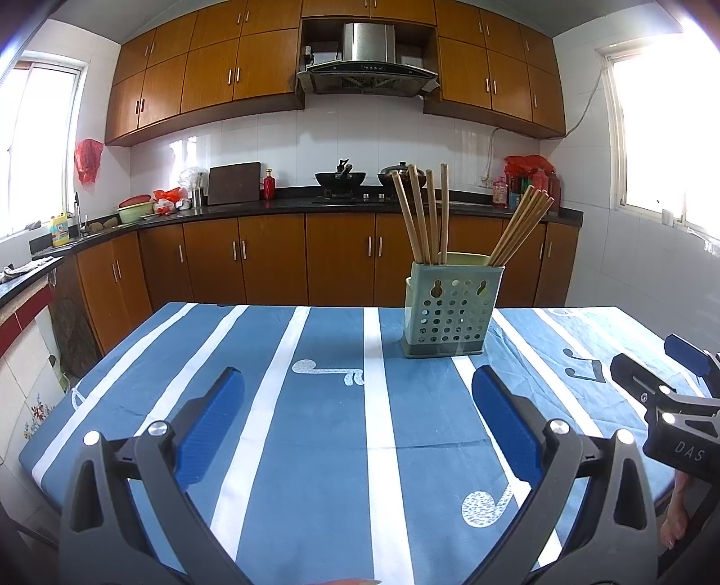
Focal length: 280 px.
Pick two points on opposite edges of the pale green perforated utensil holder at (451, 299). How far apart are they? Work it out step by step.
Physical span ≈ 15.7 cm
Edges: (448, 356), (457, 253)
Apparent span = √((457 - 448)² + (356 - 253)²) = 103 px
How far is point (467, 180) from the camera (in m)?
1.942
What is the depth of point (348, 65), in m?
1.212
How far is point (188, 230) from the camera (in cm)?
138.5
